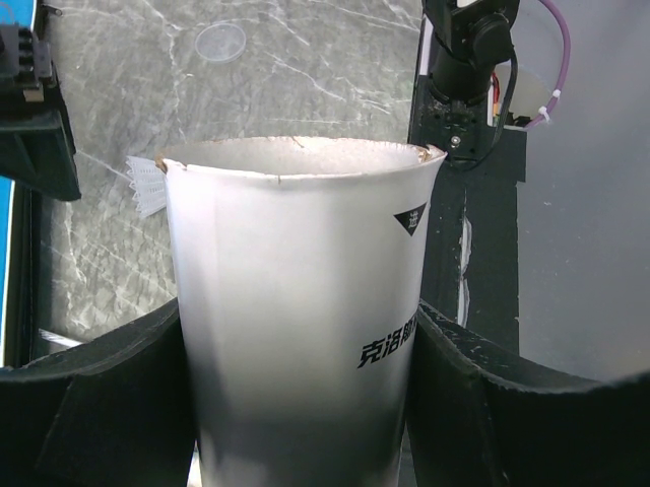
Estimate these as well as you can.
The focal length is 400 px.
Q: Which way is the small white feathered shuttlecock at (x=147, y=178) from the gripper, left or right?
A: left
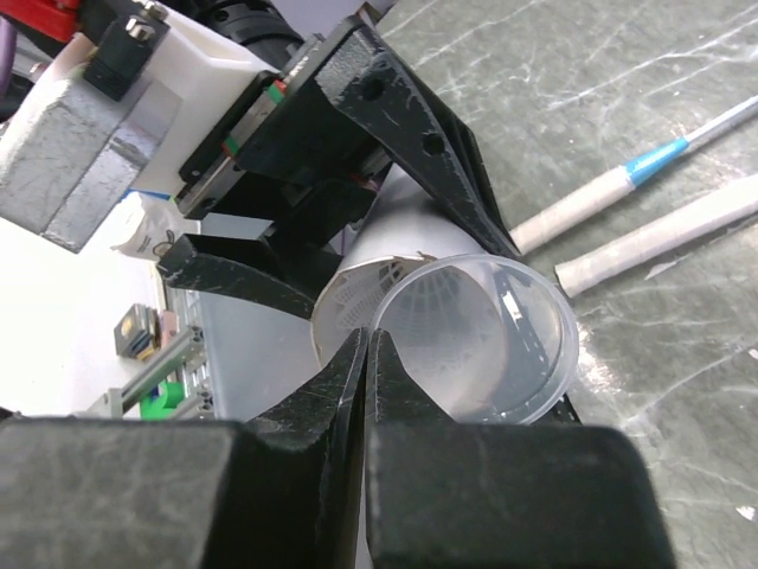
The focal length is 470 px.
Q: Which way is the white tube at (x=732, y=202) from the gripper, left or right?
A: right
